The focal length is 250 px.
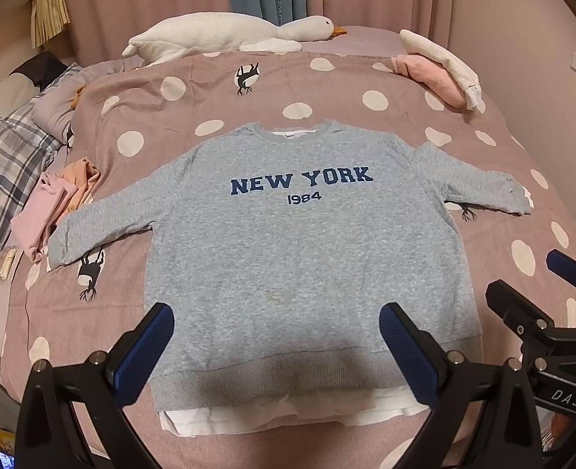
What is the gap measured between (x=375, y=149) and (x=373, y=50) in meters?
0.652

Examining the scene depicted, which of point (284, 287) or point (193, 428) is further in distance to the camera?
point (284, 287)

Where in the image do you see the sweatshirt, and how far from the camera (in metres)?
[279, 254], 0.294 metres

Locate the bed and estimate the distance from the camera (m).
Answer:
(359, 94), 0.519 m

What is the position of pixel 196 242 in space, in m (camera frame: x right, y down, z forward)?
(-0.123, 0.011, 0.312)

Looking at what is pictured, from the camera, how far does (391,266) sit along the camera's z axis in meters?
0.279

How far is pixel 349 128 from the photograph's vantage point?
0.449 metres

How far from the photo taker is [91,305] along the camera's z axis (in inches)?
10.07

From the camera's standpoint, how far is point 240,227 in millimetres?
323

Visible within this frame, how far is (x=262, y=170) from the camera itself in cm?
39.0

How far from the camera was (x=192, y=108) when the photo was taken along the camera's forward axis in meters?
0.522

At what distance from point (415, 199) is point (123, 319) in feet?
1.438

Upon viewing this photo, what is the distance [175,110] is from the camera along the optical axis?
1.669 ft

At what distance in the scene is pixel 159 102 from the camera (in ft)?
1.611

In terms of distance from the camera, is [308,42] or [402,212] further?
[308,42]

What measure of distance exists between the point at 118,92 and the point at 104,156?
20.6 centimetres

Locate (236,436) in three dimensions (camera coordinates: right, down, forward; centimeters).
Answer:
(-4.7, 19.2, 17.0)

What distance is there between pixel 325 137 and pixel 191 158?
25.4 cm

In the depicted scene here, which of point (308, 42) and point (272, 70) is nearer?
point (272, 70)
